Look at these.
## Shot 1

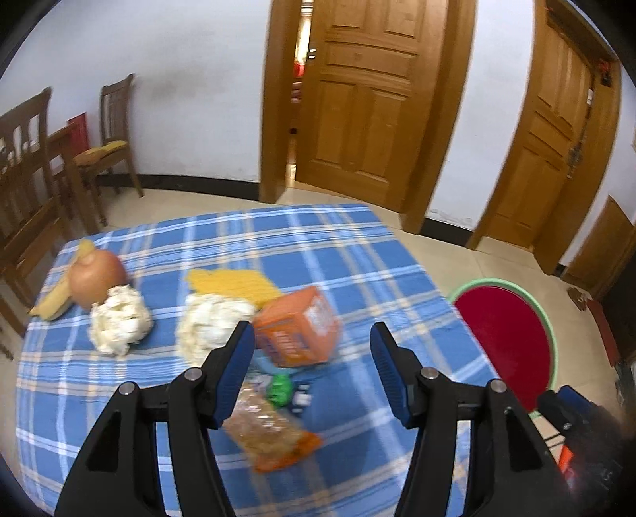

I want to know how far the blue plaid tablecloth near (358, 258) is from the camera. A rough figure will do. about 12 inches
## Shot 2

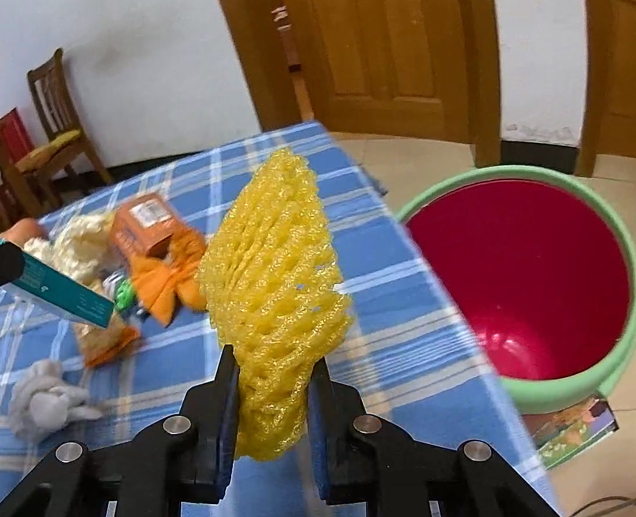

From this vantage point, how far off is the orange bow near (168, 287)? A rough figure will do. about 9 inches
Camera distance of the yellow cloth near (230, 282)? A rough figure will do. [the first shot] about 8 inches
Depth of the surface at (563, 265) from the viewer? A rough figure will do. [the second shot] about 13 inches
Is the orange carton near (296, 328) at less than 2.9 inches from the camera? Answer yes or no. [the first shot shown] no
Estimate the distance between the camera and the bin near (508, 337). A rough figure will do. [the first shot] about 13 inches
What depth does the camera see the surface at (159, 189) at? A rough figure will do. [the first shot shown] about 59 inches
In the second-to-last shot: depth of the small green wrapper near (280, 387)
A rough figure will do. about 6 inches
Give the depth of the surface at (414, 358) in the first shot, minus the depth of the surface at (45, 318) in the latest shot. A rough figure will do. -7 inches
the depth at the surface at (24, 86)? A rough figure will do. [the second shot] about 57 inches
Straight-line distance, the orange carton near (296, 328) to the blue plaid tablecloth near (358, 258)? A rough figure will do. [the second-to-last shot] about 7 inches
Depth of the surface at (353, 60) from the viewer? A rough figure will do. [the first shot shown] about 41 inches
